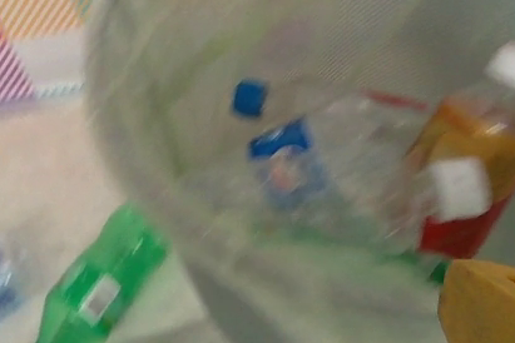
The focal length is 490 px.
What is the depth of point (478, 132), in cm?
26.5
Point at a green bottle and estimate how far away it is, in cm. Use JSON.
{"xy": [94, 293], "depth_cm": 38.6}
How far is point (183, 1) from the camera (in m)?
0.30
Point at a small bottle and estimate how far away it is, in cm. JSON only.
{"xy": [486, 120], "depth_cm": 27.1}
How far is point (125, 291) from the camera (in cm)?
40.0
